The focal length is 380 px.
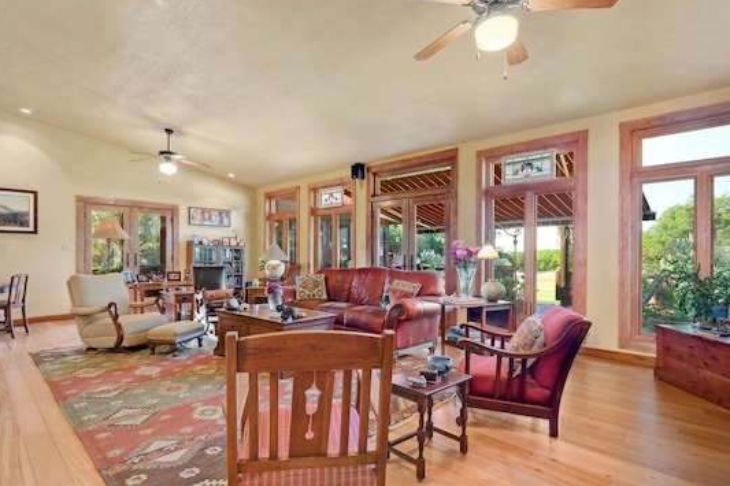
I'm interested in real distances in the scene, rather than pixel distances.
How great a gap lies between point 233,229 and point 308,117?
4.62 m

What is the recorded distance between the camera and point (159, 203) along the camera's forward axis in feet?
25.9

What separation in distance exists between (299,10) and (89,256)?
21.0 ft

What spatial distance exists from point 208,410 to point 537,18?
4.03 metres

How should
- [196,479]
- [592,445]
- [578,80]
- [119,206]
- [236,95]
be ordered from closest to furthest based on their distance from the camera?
[196,479]
[592,445]
[578,80]
[236,95]
[119,206]

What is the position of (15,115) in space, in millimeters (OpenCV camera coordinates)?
(-5928, -2153, 6278)

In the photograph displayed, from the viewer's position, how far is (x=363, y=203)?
23.7 feet

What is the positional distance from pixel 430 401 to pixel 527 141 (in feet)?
13.8

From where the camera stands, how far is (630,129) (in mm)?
4554

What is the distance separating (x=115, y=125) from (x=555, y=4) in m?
6.65

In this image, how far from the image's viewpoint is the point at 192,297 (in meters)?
5.32

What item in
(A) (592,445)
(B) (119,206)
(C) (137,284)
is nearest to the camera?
(A) (592,445)

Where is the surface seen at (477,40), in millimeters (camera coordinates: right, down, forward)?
(698, -1272, 2499)

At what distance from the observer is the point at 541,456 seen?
2.28 metres

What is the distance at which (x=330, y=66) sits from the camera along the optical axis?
13.6 feet

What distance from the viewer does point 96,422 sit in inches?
102

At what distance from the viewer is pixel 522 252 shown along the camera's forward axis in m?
5.36

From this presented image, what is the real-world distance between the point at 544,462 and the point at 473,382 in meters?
0.58

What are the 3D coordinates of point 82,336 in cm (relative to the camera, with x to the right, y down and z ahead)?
(-335, 111, 434)

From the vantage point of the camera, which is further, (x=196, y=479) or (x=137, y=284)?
(x=137, y=284)

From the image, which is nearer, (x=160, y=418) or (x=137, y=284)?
(x=160, y=418)

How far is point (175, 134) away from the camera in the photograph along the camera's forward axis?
662 centimetres

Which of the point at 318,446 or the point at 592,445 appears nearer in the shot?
the point at 318,446
